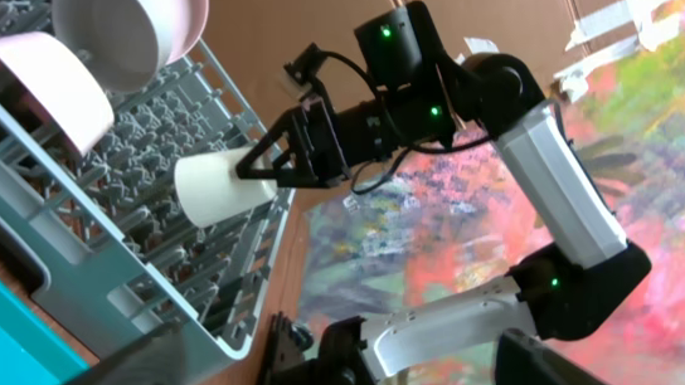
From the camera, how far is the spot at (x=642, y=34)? 86.2 cm
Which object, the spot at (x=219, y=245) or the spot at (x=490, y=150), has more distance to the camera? the spot at (x=490, y=150)
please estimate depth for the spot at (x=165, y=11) 42.5 cm
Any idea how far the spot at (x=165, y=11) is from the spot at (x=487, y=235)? 91.5 cm
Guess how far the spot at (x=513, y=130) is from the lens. 38.1 cm
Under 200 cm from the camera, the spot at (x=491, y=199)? yep
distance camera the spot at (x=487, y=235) 107.6 cm
